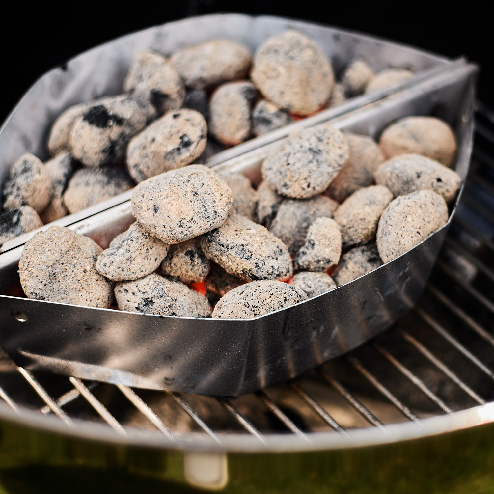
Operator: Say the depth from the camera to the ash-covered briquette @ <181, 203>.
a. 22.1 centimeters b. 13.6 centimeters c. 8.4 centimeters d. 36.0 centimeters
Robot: d
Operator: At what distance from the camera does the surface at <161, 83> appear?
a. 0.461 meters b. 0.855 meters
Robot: a
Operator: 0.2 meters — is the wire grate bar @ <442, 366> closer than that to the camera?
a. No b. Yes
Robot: a
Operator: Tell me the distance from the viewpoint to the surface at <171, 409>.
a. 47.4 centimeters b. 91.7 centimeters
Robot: a
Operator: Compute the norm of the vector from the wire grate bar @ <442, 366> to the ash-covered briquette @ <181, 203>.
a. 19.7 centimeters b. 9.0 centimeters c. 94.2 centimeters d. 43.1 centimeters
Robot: a
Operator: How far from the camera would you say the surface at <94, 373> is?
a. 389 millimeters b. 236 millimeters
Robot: a
